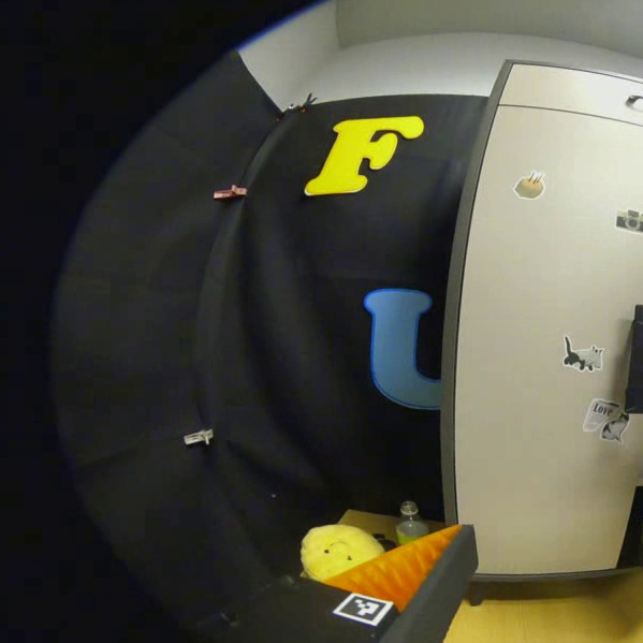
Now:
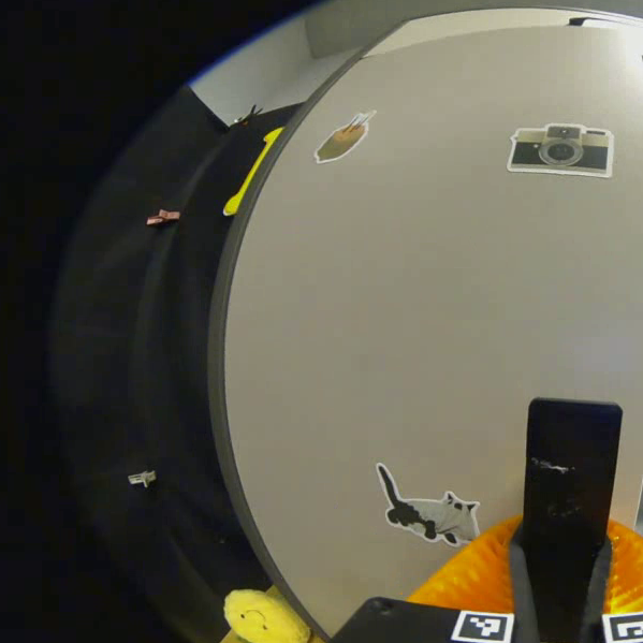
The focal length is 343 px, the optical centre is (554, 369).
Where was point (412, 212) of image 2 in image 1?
[579, 235]
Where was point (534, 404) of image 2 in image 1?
[639, 307]
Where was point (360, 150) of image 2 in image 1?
[543, 196]
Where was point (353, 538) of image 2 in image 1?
[537, 381]
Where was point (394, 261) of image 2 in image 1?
[573, 255]
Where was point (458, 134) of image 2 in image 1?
[594, 199]
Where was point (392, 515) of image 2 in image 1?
[564, 363]
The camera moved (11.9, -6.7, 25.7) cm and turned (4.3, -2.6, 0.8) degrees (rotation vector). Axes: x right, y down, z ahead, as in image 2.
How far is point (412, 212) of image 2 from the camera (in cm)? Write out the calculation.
Match in image 1: (579, 235)
Lens distortion: too large to triangulate
Depth by eye ≈ 14.9 cm
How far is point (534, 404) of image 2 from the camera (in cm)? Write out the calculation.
Match in image 1: (639, 307)
Lens distortion: too large to triangulate
Depth by eye ≈ 11.8 cm
